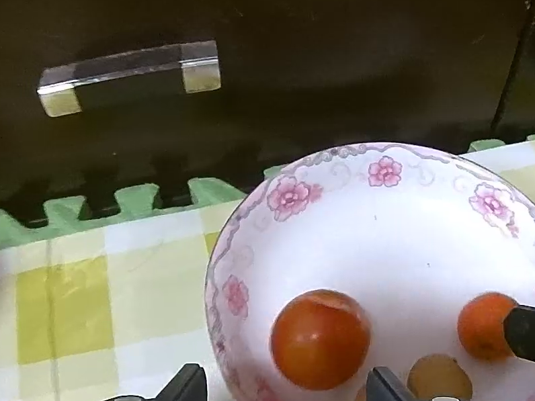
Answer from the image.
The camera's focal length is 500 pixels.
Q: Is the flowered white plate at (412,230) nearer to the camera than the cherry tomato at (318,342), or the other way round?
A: It's the cherry tomato.
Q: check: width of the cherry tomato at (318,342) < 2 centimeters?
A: no
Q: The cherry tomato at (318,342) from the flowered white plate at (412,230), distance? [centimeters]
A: Around 10.3 centimeters.
